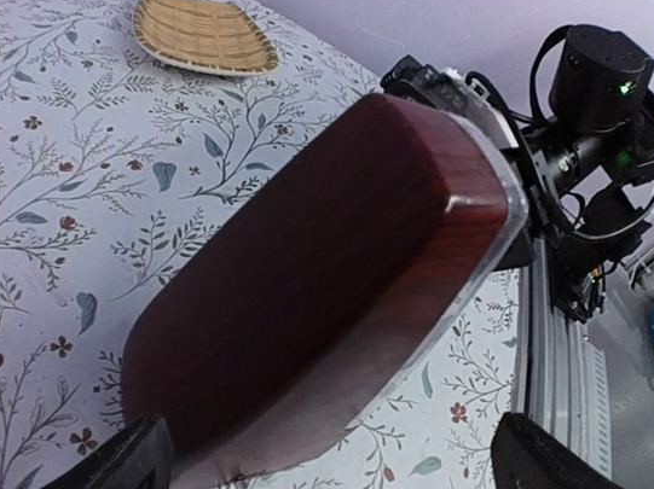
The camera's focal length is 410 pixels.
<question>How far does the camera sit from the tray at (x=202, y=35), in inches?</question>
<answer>About 17.6 inches</answer>
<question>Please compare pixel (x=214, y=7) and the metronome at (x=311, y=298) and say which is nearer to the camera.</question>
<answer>The metronome at (x=311, y=298)</answer>
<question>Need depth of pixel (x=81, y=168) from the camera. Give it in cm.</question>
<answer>About 26.8 centimetres</answer>
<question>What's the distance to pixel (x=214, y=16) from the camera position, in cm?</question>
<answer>About 47.0 centimetres</answer>
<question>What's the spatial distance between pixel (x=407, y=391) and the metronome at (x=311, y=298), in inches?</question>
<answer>About 8.8 inches</answer>
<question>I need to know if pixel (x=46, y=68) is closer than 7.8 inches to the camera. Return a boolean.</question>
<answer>False</answer>
